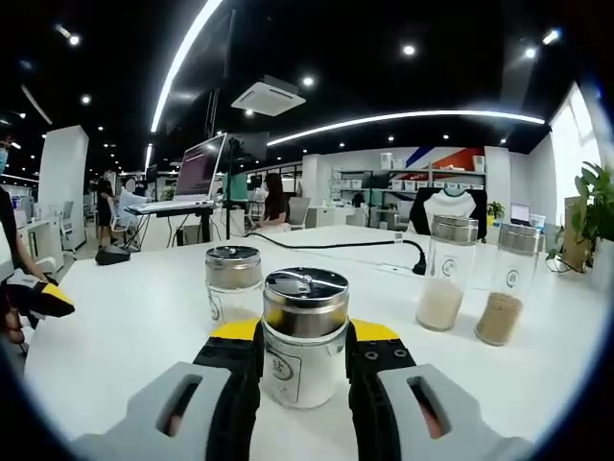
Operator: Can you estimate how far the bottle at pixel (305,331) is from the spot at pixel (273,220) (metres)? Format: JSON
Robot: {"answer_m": 2.22}
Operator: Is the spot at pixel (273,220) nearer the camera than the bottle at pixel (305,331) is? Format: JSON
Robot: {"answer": false}
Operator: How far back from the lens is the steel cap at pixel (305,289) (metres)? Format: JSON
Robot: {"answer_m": 0.09}
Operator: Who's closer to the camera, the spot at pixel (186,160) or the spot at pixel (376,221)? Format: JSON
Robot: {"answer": "spot at pixel (186,160)"}
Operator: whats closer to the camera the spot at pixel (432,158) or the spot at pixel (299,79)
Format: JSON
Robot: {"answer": "spot at pixel (299,79)"}
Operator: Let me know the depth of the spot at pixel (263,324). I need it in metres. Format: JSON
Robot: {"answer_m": 0.10}
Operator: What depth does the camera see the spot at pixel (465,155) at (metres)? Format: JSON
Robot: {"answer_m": 3.49}
